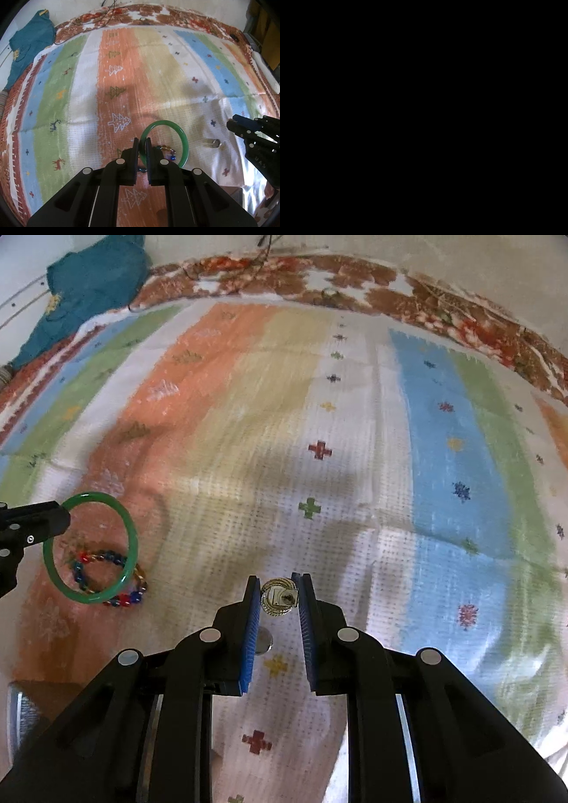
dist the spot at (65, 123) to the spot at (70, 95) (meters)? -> 0.070 meters
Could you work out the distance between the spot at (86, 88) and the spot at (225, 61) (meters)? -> 0.513 meters
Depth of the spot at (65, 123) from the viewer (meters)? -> 0.177 meters
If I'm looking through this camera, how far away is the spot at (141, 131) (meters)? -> 0.187 meters
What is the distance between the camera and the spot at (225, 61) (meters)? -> 0.306 meters
